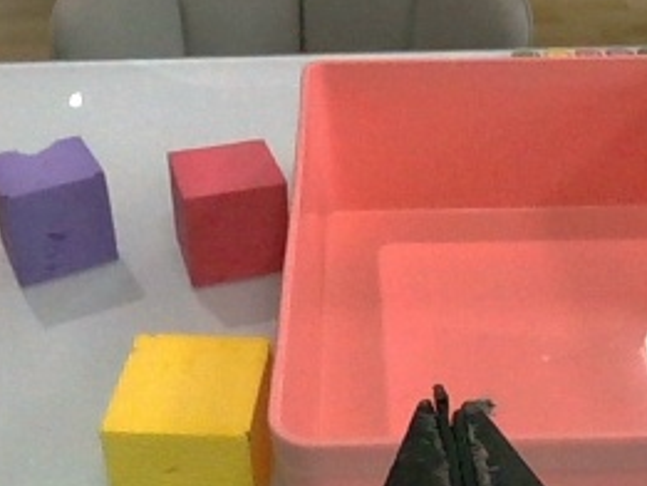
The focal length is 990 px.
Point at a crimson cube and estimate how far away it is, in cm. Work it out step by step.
Location: (226, 189)
Edges: (221, 144), (241, 279)
Span in the image = √((241 - 221)² + (279 - 144)²) = 136 px
Physical span ≈ 8.0 cm
Distance = focal length · physical span / span in the image = 990 · 8.0 / 136 = 58.2 cm
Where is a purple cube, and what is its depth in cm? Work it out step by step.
Location: (50, 194)
Edges: (39, 153), (69, 271)
Span in the image = √((69 - 39)² + (271 - 153)²) = 122 px
Physical span ≈ 7.1 cm
Distance = focal length · physical span / span in the image = 990 · 7.1 / 122 = 57.6 cm
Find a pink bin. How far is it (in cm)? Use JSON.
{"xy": [586, 244], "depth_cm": 59.9}
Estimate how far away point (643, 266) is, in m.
0.577
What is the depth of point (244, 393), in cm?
39.6
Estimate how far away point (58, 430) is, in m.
0.474
